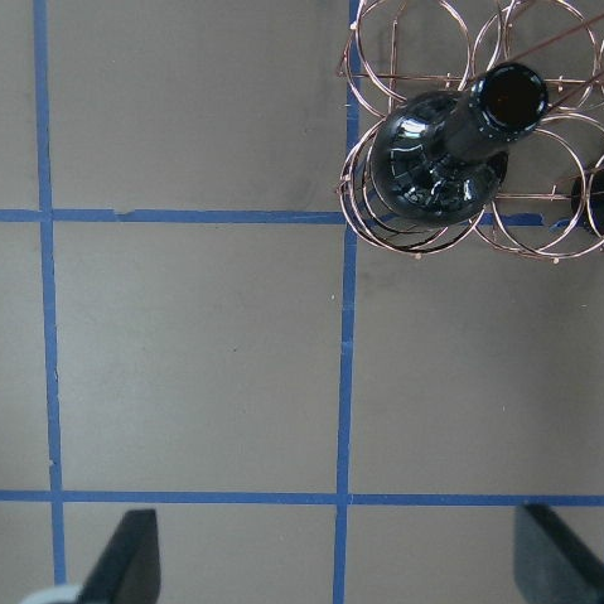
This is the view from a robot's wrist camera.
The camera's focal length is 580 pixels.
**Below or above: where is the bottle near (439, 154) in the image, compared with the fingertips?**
above

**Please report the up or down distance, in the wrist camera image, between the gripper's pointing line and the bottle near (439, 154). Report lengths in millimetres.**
118 up

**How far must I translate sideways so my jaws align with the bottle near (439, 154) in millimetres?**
58 right

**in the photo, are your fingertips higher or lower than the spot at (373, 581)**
higher

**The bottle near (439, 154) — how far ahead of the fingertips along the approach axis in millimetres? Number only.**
126

